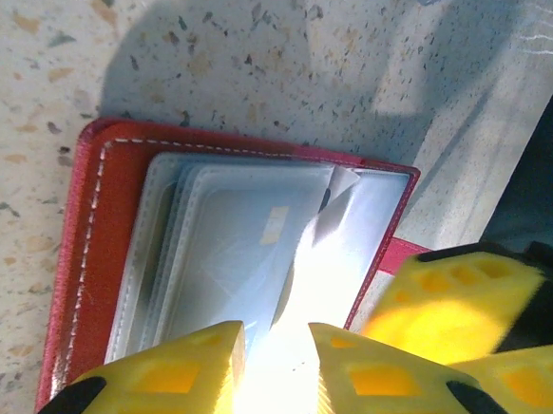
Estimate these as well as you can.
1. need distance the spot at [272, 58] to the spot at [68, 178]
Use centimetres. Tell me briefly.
Measured point to point, the spot at [272, 58] and the spot at [68, 178] are 5.2 centimetres apart.
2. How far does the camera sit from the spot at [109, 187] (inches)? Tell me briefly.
From where the picture was taken, the spot at [109, 187] is about 2.5 inches away.
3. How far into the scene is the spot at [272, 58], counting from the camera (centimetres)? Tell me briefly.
The z-distance from the camera to the spot at [272, 58] is 8.7 centimetres.
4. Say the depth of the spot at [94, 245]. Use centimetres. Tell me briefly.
Relative to the camera, the spot at [94, 245] sits at a depth of 6.6 centimetres.
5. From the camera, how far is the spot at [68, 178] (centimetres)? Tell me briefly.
The spot at [68, 178] has a depth from the camera of 6.3 centimetres.
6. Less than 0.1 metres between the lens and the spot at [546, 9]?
no
